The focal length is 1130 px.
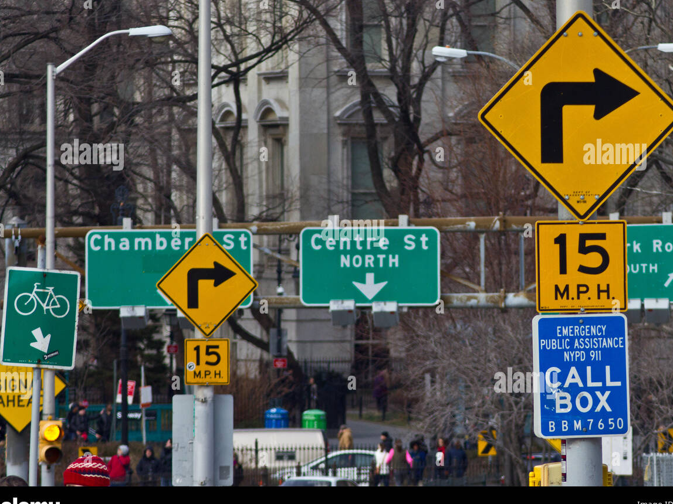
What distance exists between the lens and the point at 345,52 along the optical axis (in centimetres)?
3372

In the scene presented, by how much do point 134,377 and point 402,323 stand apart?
48.2 feet

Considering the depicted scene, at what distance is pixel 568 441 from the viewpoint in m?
5.11

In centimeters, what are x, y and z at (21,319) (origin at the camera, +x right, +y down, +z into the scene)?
(-346, 74, 1249)

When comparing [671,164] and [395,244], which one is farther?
[671,164]

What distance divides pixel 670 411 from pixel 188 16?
19.1 metres

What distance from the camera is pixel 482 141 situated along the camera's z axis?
29.0 meters

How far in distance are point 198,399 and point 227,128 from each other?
1164 inches

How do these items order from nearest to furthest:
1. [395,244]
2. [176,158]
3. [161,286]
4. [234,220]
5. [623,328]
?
1. [623,328]
2. [161,286]
3. [395,244]
4. [176,158]
5. [234,220]

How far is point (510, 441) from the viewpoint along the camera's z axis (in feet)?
73.8

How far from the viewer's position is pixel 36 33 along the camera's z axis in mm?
24230

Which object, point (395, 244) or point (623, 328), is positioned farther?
point (395, 244)

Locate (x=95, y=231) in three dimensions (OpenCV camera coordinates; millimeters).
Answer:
(-3739, -314, 17667)

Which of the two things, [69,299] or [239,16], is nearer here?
[69,299]

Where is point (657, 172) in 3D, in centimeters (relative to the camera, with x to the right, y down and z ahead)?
(877, -217, 3086)

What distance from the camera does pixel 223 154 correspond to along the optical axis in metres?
34.6

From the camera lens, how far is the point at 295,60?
38937 millimetres

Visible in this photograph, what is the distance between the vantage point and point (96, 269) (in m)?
17.8

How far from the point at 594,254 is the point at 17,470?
452 inches

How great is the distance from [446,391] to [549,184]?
59.9 feet

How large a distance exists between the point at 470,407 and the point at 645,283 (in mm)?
6963

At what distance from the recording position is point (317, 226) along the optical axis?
56.5 ft
